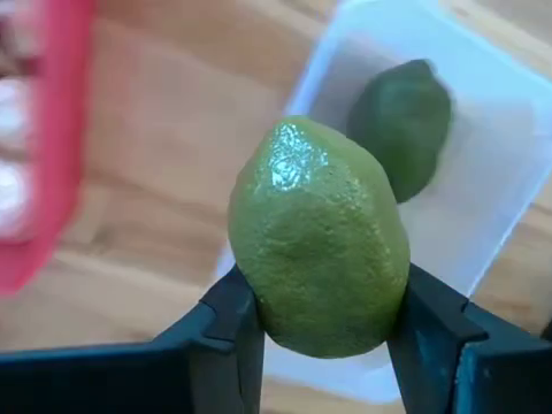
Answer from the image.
Input: how far between the dull green fruit at pixel (320, 235) and pixel (162, 168)
Output: 163 mm
Input: Need the closer of the dull green fruit at pixel (320, 235) and pixel (338, 391) to the camera.
Output: The dull green fruit at pixel (320, 235)
Input: From pixel (163, 286), how far is pixel (155, 299)?
Output: 11 mm
Input: Estimate the camera's range to pixel (163, 286).
Output: 245 mm
Input: How far off is pixel (338, 391) from pixel (243, 158)?
Output: 199 mm
Input: How far into the scene is pixel (162, 168), counting from the camera?
Output: 221 mm
Input: Is distance camera to pixel (243, 158) smaller than 390 mm? Return a boolean.
Output: True
